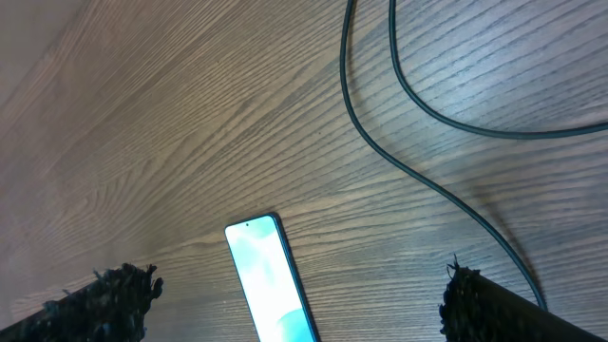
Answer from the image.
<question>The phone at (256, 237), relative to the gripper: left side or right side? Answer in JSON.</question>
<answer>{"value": "left"}</answer>
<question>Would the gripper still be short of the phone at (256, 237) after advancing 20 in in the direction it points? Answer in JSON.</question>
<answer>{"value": false}</answer>
